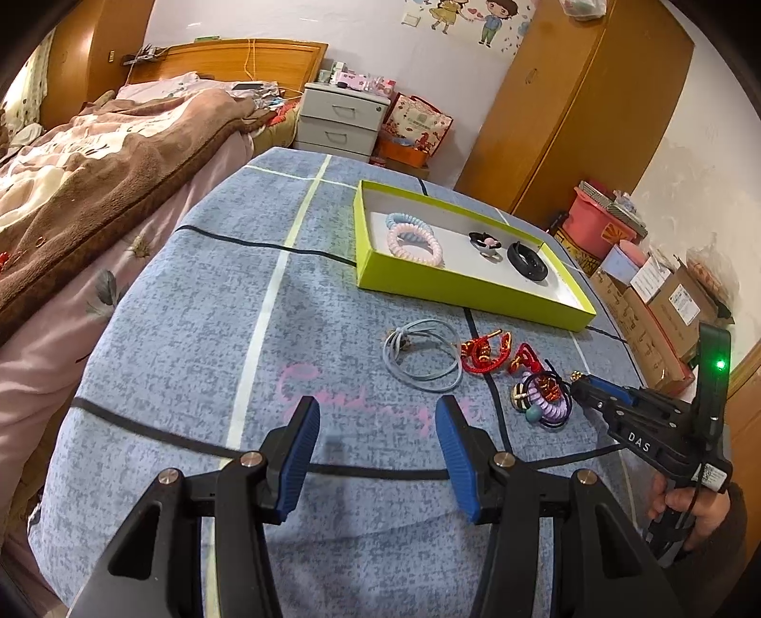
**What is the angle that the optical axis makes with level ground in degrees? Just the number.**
41

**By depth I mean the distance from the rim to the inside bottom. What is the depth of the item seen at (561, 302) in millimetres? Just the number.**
30

